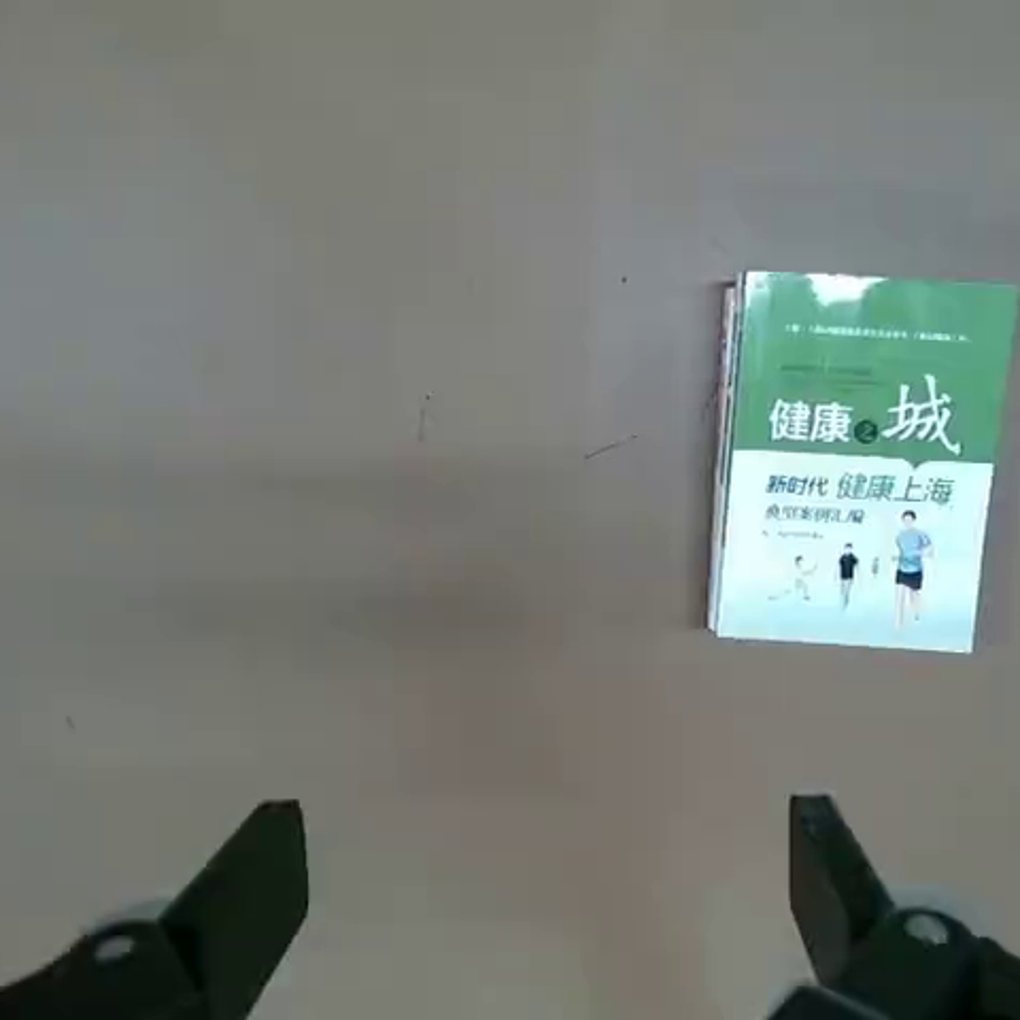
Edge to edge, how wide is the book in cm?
Just about 18cm.
